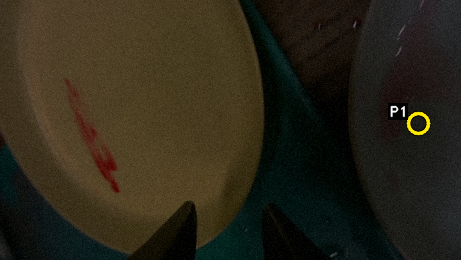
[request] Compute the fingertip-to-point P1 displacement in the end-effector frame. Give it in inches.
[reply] 2.9 in right / 1.4 in up / 0.4 in forward.
